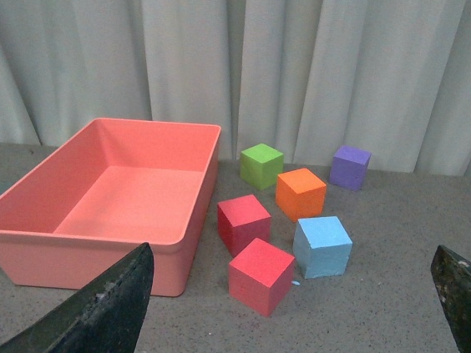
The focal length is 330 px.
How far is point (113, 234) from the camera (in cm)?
51.2
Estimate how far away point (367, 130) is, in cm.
69.1
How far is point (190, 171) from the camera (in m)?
0.679
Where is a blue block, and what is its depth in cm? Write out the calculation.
Location: (321, 240)
Endpoints: (319, 217), (325, 275)
Apparent size = √((325 − 319)² + (275 − 217)²) = 58 px
Physical size ≈ 8.2 cm
Distance from the camera = focal length × physical size / apparent size = 330 × 8.2 / 58 = 46.7 cm
